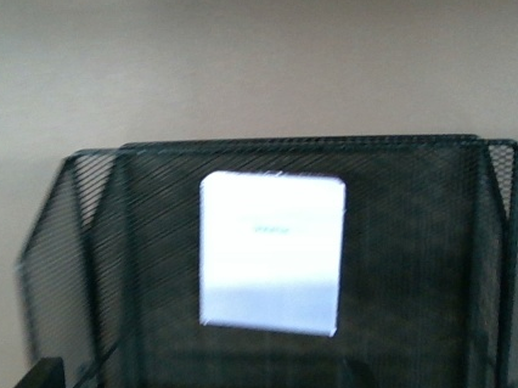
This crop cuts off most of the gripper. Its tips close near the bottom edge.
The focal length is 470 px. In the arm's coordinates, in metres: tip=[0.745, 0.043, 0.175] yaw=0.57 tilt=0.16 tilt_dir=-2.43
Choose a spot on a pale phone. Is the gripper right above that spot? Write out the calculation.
Pale phone: pixel (272, 253)
Going straight down, the gripper lands at: (244, 287)
Error right in the picture ≈ 0.015 m
Error up in the picture ≈ 0.019 m
Picture right, in the arm's axes = (cos(yaw), sin(yaw)) = (cos(0.57), sin(0.57)) = (0.842, 0.540)
Picture up, in the arm's axes = (-sin(yaw), cos(yaw)) = (-0.540, 0.842)
Move = error right · picture right + error up · picture up = 0.015 · (0.842, 0.540) + 0.019 · (-0.540, 0.842) = (0.002, 0.024) m
Target = tip + move = (0.745, 0.043) + (0.002, 0.024) = (0.747, 0.067) m
Length of the move = √(0.002² + 0.024²) = 0.024 m
Lined up (within 0.02 m)? 0.024 ≥ 0.02, so no
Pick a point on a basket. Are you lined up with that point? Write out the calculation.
Basket: pixel (431, 273)
Going straight down, the gripper lands at: (244, 287)
Error right in the picture ≈ 0.117 m
Error up in the picture ≈ -0.013 m (measured parallel to the ground, though from here the point appears above the landing spot)
Picture right, in the arm's axes = (cos(yaw), sin(yaw)) = (cos(0.57), sin(0.57)) = (0.842, 0.540)
Picture up, in the arm's axes = (-sin(yaw), cos(yaw)) = (-0.540, 0.842)
Move = error right · picture right + error up · picture up = 0.117 · (0.842, 0.540) + (-0.013) · (-0.540, 0.842) = (0.106, 0.052) m
Target = tip + move = (0.745, 0.043) + (0.106, 0.052) = (0.851, 0.095) m
Length of the move = √(0.106² + 0.052²) = 0.118 m
Lined up (within 0.02 m)? 0.118 ≥ 0.02, so no
